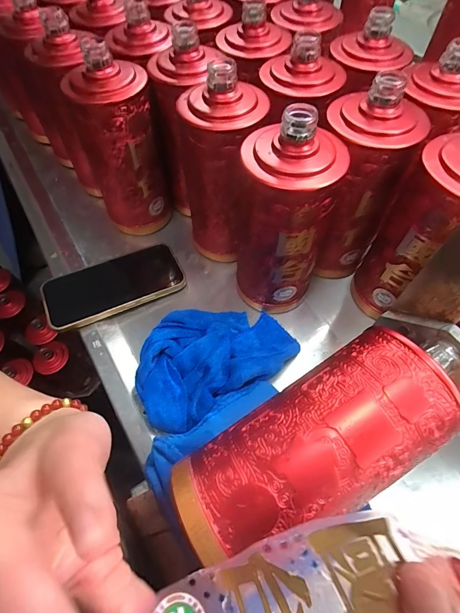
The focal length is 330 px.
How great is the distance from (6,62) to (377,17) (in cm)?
48.5

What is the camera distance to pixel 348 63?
0.352 metres

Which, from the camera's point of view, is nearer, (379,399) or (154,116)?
(379,399)

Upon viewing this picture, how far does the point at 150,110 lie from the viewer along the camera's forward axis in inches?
13.70

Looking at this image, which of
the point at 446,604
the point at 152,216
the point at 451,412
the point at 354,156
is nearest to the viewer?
the point at 446,604

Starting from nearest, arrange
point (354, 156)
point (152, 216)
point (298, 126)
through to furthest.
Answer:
point (298, 126), point (354, 156), point (152, 216)

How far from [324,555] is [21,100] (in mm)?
706

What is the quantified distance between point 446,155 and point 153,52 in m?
0.327

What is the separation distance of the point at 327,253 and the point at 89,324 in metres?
0.279

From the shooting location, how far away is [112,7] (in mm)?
432

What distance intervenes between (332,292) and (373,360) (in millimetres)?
202

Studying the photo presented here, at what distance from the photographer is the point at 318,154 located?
252mm

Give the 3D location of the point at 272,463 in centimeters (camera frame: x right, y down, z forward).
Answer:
(2.4, 8.9, 18.9)

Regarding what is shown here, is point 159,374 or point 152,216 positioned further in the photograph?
point 152,216

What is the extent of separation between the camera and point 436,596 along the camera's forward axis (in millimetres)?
99

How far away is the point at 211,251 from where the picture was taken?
0.413 m

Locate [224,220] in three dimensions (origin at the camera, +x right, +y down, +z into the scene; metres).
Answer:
(-0.006, -0.094, 0.366)

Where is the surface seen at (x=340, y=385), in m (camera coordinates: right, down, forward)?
(0.067, 0.048, 0.205)

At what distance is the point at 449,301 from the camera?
230mm

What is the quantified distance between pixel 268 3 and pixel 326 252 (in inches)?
13.46

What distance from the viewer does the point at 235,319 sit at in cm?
37.5

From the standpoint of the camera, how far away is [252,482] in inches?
7.37

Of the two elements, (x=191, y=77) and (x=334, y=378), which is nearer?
(x=334, y=378)
